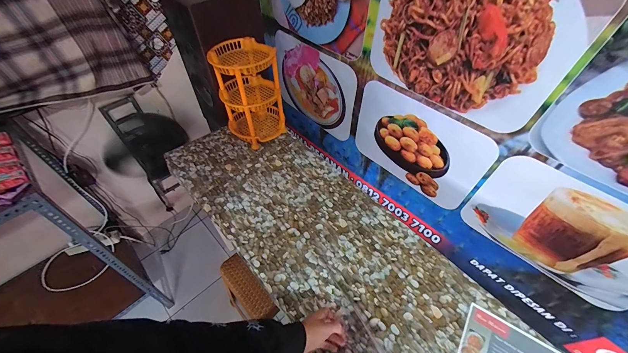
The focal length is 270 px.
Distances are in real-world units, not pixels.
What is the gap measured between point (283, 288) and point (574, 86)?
907 millimetres

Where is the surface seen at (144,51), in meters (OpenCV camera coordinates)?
(-0.729, -0.539, 1.154)

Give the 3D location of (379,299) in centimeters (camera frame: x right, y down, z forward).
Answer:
(17.9, 33.7, 73.3)

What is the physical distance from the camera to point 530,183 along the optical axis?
2.849 feet

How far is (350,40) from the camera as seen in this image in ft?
3.499

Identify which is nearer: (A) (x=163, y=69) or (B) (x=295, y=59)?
(A) (x=163, y=69)

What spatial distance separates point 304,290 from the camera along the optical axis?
74.6 cm

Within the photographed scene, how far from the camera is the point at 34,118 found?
0.993 meters

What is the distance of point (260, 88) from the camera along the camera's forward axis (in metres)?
1.088

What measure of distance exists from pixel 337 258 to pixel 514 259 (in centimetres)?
82.2

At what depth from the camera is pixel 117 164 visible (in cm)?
127.8

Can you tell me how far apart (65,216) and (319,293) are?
2.460 ft

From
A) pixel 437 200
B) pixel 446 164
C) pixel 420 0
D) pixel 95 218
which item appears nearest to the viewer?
pixel 420 0

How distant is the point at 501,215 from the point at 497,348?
510mm

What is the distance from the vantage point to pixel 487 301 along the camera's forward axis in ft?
2.385

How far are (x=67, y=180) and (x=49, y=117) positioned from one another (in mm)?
274

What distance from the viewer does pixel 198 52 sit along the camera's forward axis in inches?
40.79

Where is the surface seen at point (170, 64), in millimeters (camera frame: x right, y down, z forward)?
(-647, -504, 1206)

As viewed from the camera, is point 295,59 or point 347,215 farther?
point 295,59

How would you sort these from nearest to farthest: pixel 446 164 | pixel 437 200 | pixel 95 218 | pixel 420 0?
pixel 420 0 → pixel 446 164 → pixel 437 200 → pixel 95 218

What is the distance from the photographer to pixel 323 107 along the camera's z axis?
4.666 feet

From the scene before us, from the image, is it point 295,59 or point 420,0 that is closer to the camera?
point 420,0

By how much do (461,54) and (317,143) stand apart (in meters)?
0.946
